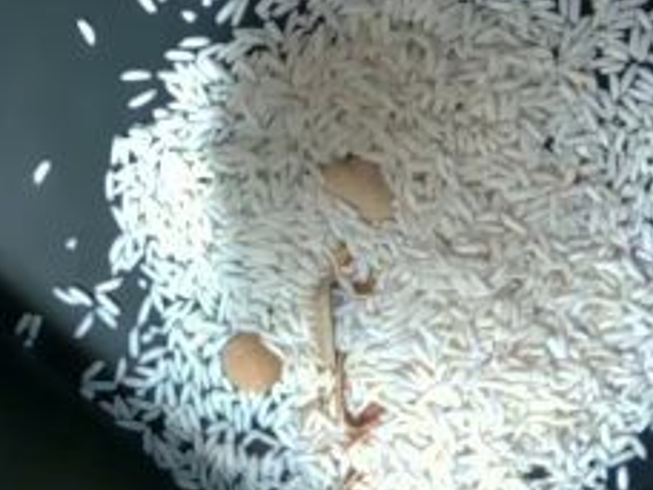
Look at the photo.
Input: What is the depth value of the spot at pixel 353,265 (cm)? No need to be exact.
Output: 20 cm from the camera.
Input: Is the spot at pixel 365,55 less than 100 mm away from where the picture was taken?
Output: no
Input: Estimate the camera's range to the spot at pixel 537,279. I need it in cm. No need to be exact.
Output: 21 cm from the camera.
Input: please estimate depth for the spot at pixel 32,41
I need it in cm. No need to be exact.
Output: 19 cm.
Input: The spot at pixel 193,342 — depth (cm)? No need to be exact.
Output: Somewhere near 21 cm.
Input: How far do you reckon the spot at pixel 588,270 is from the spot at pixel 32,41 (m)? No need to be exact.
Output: The distance is about 0.13 m.
